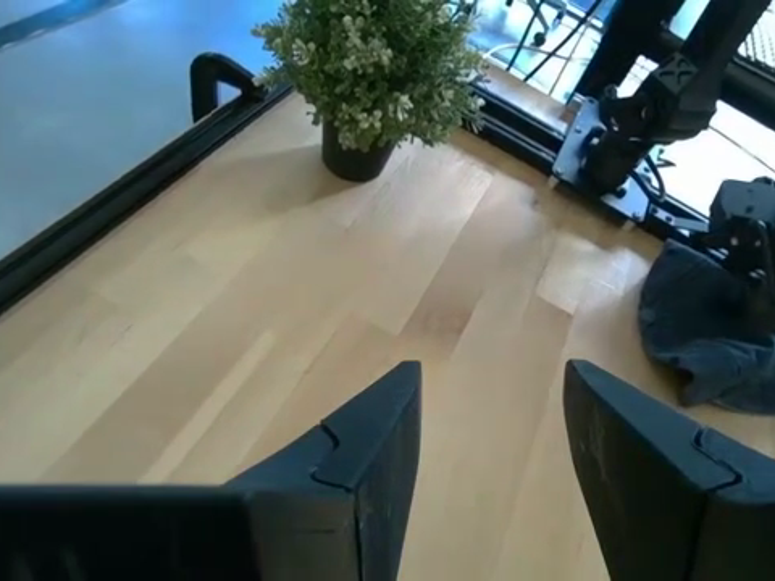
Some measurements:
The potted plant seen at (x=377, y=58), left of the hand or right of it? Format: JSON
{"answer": "left"}
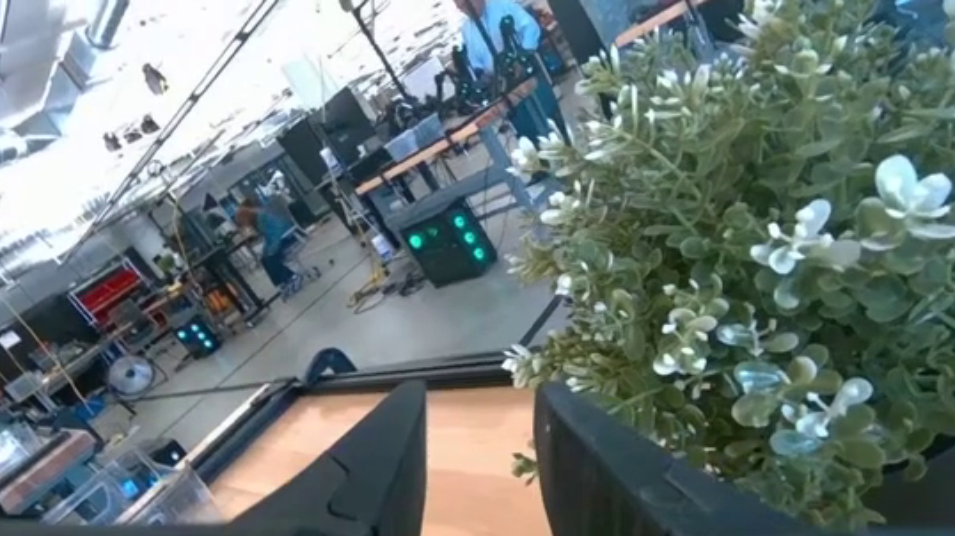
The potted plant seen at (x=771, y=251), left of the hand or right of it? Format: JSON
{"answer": "right"}
